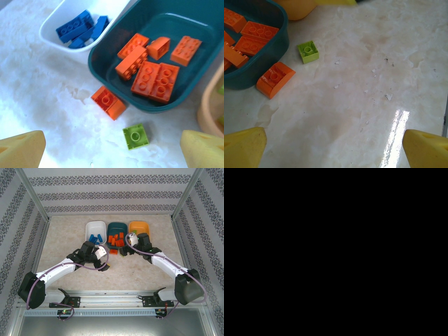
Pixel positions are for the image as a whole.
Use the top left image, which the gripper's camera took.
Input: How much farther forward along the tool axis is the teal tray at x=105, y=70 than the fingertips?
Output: ~19.2 centimetres
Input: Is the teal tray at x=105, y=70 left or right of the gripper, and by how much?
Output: 1.3 centimetres left
